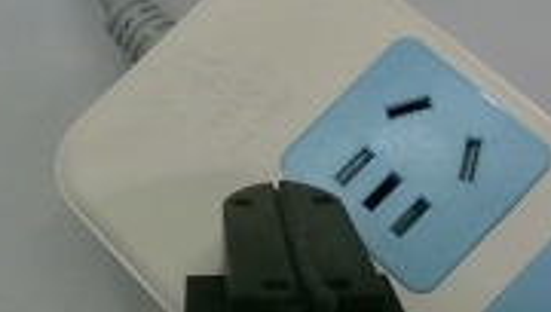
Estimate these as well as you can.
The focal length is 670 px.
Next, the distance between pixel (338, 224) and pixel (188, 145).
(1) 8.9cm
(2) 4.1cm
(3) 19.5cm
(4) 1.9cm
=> (2) 4.1cm
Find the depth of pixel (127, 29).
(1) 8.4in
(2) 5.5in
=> (2) 5.5in
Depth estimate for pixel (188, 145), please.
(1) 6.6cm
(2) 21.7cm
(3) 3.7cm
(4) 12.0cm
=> (4) 12.0cm
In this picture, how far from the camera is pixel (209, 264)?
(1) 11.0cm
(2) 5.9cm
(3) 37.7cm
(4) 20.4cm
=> (1) 11.0cm
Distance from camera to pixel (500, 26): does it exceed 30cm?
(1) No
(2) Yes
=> (1) No
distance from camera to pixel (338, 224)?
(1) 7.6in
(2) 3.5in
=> (2) 3.5in
